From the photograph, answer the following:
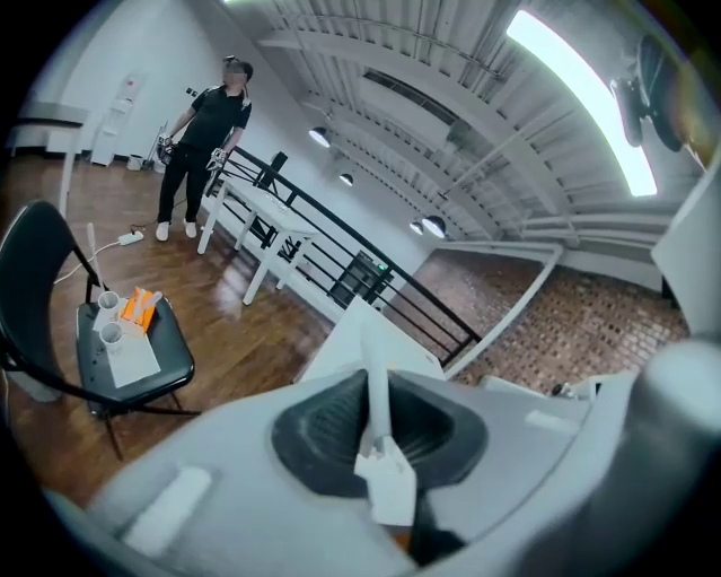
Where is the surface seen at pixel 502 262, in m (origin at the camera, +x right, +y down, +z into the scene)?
(2.331, -0.426, 2.289)

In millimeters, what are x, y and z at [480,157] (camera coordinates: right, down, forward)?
(1516, -1677, 1567)

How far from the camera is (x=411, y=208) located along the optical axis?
4875 millimetres

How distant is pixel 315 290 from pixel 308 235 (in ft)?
2.356

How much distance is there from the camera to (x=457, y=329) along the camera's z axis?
2.375 metres

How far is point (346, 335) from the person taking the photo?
1.688 feet

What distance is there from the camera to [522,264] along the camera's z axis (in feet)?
6.087

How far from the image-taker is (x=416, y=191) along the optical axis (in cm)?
402.8

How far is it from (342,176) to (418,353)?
511.1 cm

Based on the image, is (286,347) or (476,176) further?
(476,176)

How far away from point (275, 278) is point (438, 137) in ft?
8.084

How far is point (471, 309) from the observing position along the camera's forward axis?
93.26 inches

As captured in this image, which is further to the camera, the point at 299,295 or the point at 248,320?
the point at 299,295

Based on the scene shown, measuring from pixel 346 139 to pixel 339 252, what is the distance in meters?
3.193

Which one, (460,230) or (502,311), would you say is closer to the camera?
(502,311)

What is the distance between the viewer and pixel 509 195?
5.493 feet

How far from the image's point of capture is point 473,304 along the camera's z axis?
2402 millimetres

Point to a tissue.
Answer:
[375, 388]
